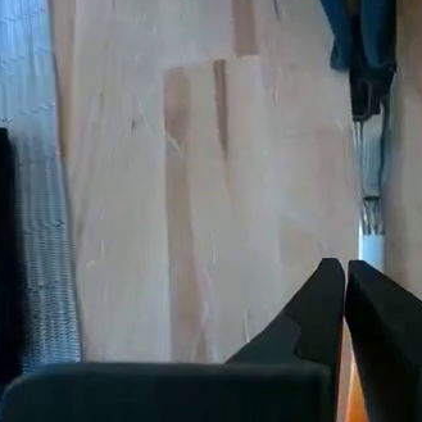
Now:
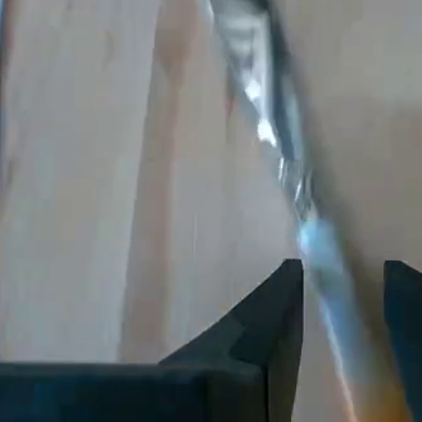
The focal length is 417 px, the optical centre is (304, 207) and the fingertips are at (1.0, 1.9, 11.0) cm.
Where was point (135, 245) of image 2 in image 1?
[172, 265]
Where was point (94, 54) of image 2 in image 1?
[124, 134]
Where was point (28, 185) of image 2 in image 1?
[93, 239]
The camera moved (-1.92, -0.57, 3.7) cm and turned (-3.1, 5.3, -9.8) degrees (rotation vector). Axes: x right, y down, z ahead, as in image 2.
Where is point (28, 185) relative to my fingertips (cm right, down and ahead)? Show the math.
In image 1: (93, 239)
Lens distortion: small
Corrected for the turn = (93, 239) rotated by (3.1, -5.3, 9.8) degrees = (42, 176)
Shift in x = 42 - 28 = 14 px
Pixels from centre = 42 - 304 = -262 px
Depth = (focal length * move right - pixels from centre * move ahead) / shift = (417 * (-1.92) - (-262) * 3.7) / 14 = (-800.64 - (-969.4)) / 14 = 168.76 / 14 = 12.1 cm
Right of the camera = (x - centre x) * depth / focal length = (28 - 304) * 12.1 / 417 = -8.0 cm
Down from the camera = (y - centre y) * depth / focal length = (185 - 207) * 12.1 / 417 = -0.6 cm
Offset = (right, down, depth) - fingertips = (-8.0, -0.6, 12.1) - (1.0, 1.9, 11.0) = (-9.0, -2.5, 1.1) cm
Between the fingers? no
